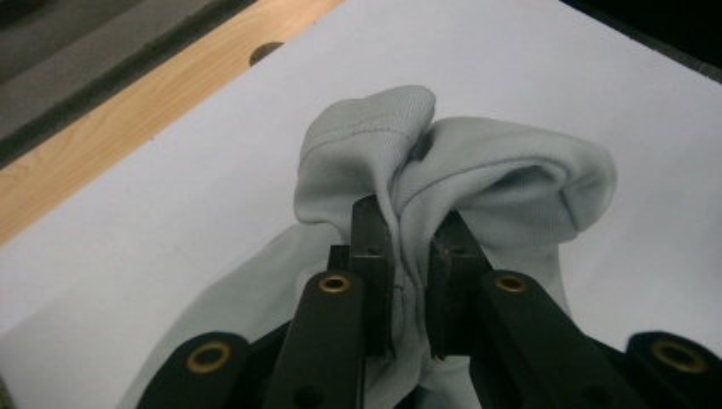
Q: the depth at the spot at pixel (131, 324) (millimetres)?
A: 268 millimetres.
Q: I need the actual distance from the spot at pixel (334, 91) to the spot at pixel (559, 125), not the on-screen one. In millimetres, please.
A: 203 millimetres.
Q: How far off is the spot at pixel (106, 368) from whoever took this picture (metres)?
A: 0.256 metres.
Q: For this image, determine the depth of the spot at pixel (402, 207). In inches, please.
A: 3.8 inches.
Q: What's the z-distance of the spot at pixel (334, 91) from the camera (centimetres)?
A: 34.7 centimetres.
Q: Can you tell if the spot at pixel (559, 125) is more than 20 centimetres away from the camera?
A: Yes.
